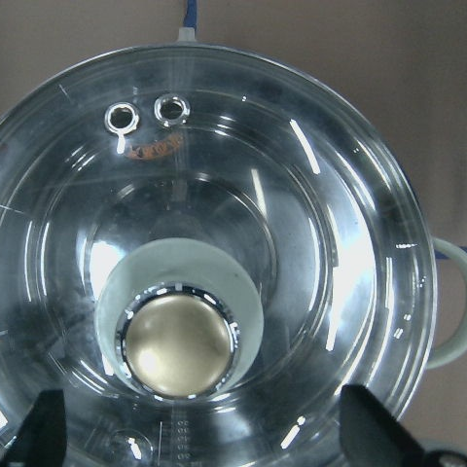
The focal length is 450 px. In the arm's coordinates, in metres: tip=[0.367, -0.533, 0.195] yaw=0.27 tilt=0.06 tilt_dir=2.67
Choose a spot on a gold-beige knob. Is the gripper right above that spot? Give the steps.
Gold-beige knob: at (177, 344)
Going straight down, the gripper lands at: (199, 399)
Gap right in the picture: about -0.008 m
Gap up in the picture: about 0.021 m
Picture right, in the arm's axes = (cos(yaw), sin(yaw)) = (cos(0.27), sin(0.27)) = (0.964, 0.267)
Picture up, in the arm's axes = (-sin(yaw), cos(yaw)) = (-0.267, 0.964)
Move = gap right * picture right + gap up * picture up = -0.008 * (0.964, 0.267) + 0.021 * (-0.267, 0.964) = (-0.013, 0.018) m
New position = tip + move = (0.367, -0.533) + (-0.013, 0.018) = (0.354, -0.515) m
Distance to move = sqrt((-0.013)^2 + 0.018^2) = 0.022 m
Lined up (within 0.02 m)? 0.022 >= 0.02, so no
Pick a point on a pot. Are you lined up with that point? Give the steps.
Pot: at (184, 242)
Going straight down, the gripper lands at: (199, 399)
Gap right in the picture: about -0.005 m
Gap up in the picture: about 0.054 m
Picture right, in the arm's axes = (cos(yaw), sin(yaw)) = (cos(0.27), sin(0.27)) = (0.964, 0.267)
Picture up, in the arm's axes = (-sin(yaw), cos(yaw)) = (-0.267, 0.964)
Move = gap right * picture right + gap up * picture up = -0.005 * (0.964, 0.267) + 0.054 * (-0.267, 0.964) = (-0.019, 0.051) m
New position = tip + move = (0.367, -0.533) + (-0.019, 0.051) = (0.348, -0.482) m
Distance to move = sqrt((-0.019)^2 + 0.051^2) = 0.054 m
Lined up (within 0.02 m)? 0.054 >= 0.02, so no
